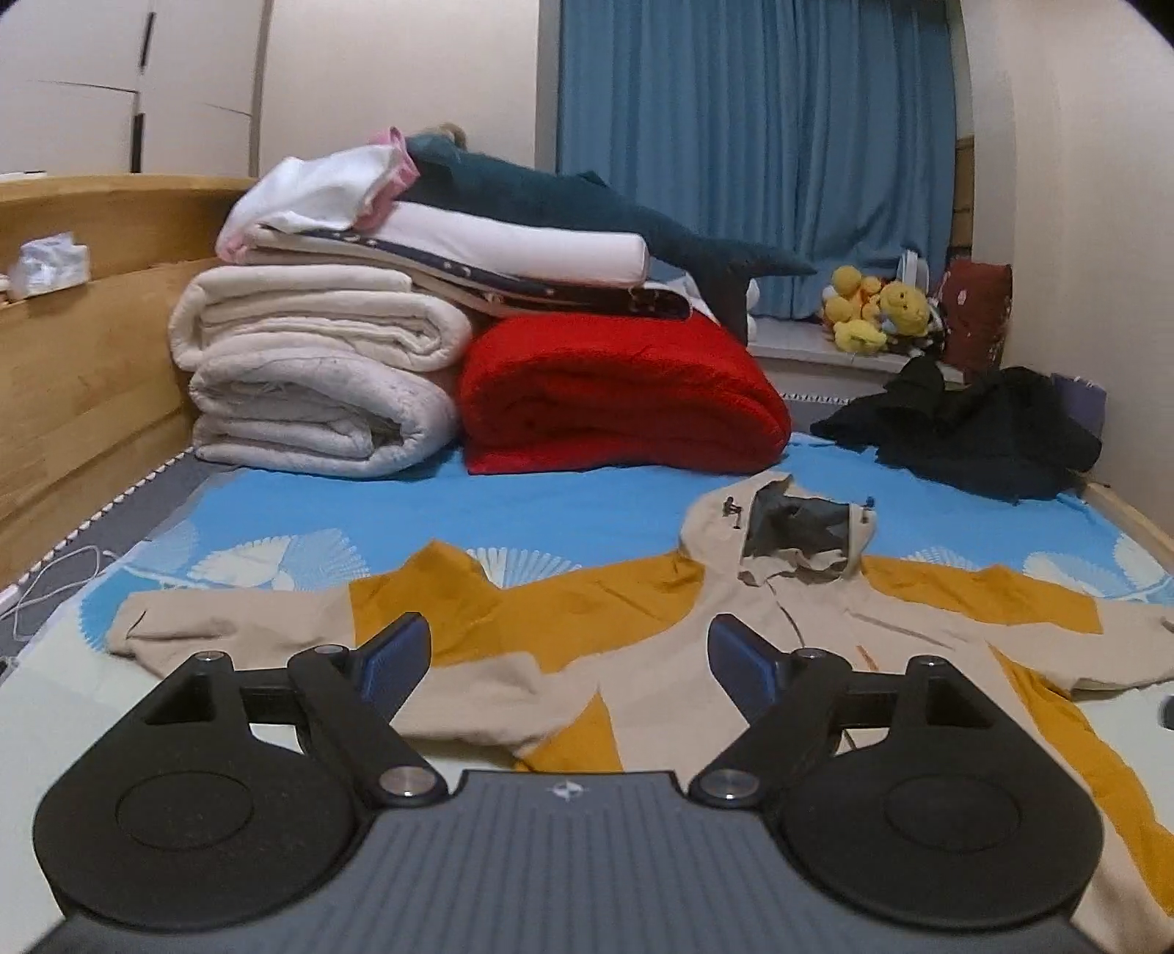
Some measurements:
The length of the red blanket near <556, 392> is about 0.56 metres.
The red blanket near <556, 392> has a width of 0.26 metres.
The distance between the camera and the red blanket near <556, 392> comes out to 0.89 metres.
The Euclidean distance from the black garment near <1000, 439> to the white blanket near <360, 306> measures 1.33 metres.
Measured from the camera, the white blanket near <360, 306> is 0.89 metres away.
